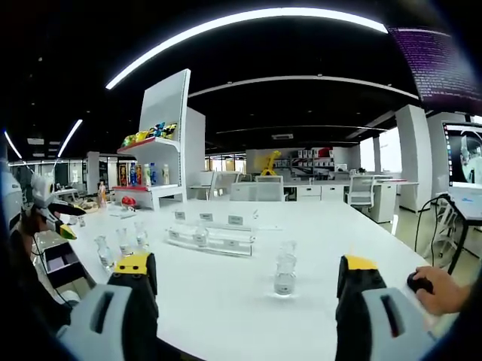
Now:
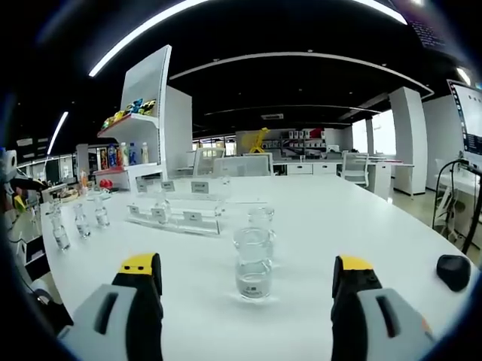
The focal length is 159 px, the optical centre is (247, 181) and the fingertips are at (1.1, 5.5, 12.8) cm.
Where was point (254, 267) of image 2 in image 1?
[286, 276]
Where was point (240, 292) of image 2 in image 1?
[275, 292]
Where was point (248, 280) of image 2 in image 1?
[282, 283]
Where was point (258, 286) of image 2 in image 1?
[289, 287]
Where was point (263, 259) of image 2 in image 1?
[291, 272]
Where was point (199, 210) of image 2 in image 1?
[236, 238]
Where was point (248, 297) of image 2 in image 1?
[281, 295]
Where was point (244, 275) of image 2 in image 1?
[279, 281]
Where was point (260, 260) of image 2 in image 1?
[289, 272]
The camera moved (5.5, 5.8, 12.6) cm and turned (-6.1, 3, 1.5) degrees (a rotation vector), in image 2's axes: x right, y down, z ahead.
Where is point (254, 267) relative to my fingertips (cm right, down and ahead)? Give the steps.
Match in image 1: (286, 276)
Lens distortion: too large to triangulate
Estimated depth ≈ 14.9 cm
Right of the camera ≈ 0.8 cm
Down from the camera ≈ 9.0 cm
From the fingertips = (right, down, depth) - fingertips = (0.8, 9.0, 14.9) - (1.1, 5.5, 12.8) = (-0.3, 3.5, 2.1) cm
Would the fingertips close on that exact spot? no
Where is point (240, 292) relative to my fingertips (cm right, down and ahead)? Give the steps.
Match in image 1: (275, 292)
Lens distortion: too large to triangulate
Estimated depth ≈ 15.6 cm
Right of the camera ≈ -0.8 cm
Down from the camera ≈ 13.4 cm
From the fingertips = (right, down, depth) - fingertips = (-0.8, 13.4, 15.6) - (1.1, 5.5, 12.8) = (-1.9, 7.9, 2.8) cm
Would the fingertips close on that exact spot? no
